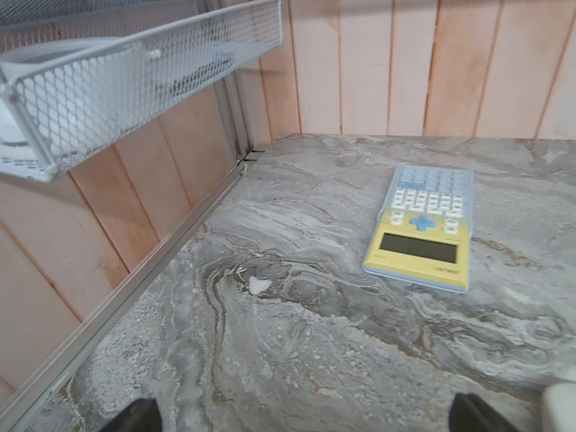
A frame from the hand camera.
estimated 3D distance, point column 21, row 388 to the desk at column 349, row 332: 29 cm
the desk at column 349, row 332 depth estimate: 22 cm
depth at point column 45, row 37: 27 cm
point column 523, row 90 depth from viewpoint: 37 cm
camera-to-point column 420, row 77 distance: 41 cm
